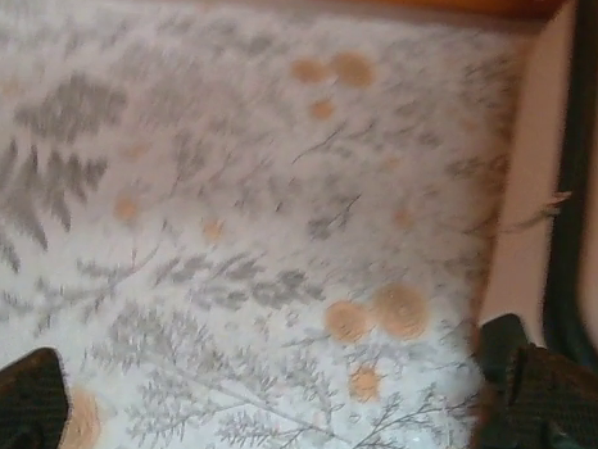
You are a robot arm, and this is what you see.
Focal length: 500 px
**Question:** Could you estimate how far point 152,361 is from the camera?
**Answer:** 28.8 centimetres.

**Question:** Could you estimate how far point 99,167 is from the camera?
**Answer:** 32.5 centimetres.

**Question:** Could you estimate how far point 41,266 is from the camera?
**Answer:** 29.2 centimetres.

**Question:** Could you estimate how far point 348,291 is from the camera?
**Answer:** 33.4 centimetres.

**Question:** Could you estimate how far point 379,354 is from the camera?
**Answer:** 32.3 centimetres.

**Question:** Could you estimate how far point 358,98 is from the camera?
**Answer:** 40.3 centimetres.

